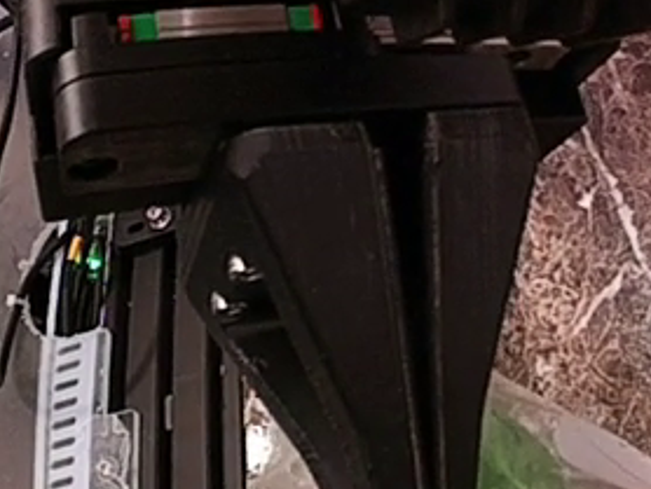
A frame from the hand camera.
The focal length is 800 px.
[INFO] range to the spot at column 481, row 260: 11.8 cm
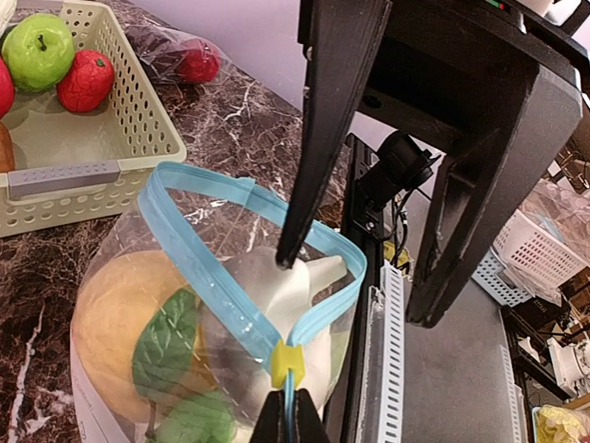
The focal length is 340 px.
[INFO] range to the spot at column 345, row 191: 57.0 cm
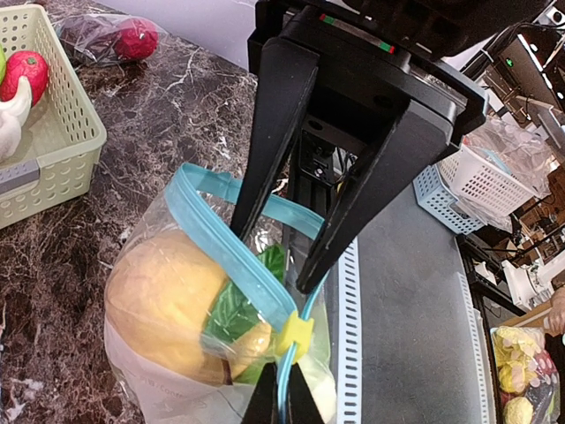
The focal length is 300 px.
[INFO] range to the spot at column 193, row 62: 49.8 cm
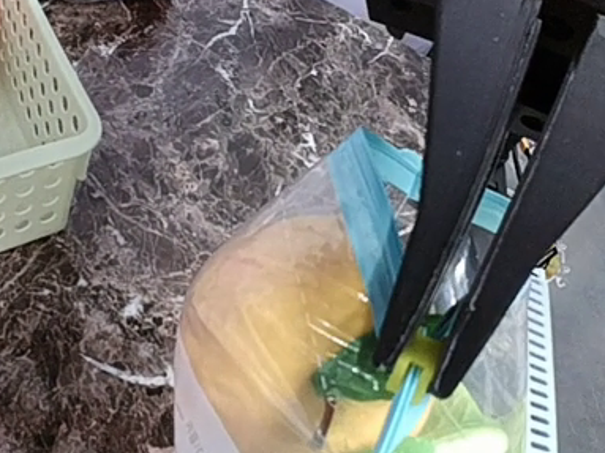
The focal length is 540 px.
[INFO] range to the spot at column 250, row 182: 36.9 cm
